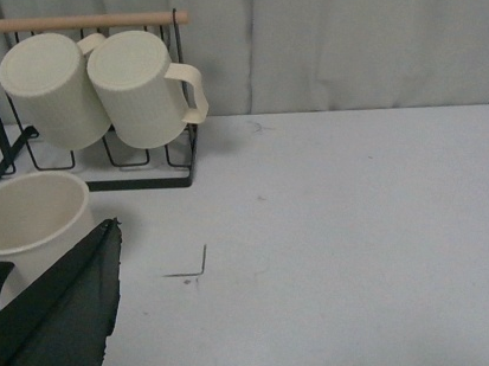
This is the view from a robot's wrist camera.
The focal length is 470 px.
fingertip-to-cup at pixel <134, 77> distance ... 34.2 centimeters
